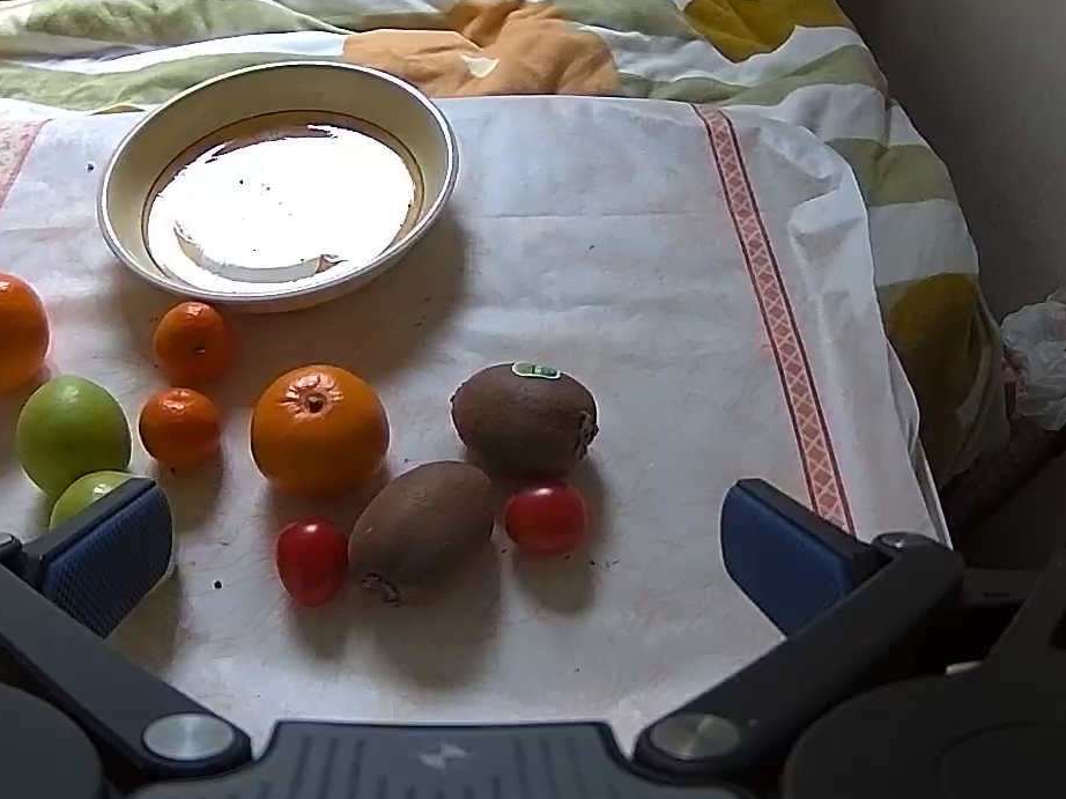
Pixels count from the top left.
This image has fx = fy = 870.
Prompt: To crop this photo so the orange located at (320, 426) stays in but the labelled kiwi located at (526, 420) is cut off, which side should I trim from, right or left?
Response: right

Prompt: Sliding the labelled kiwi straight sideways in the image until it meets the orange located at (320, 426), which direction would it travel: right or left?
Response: left

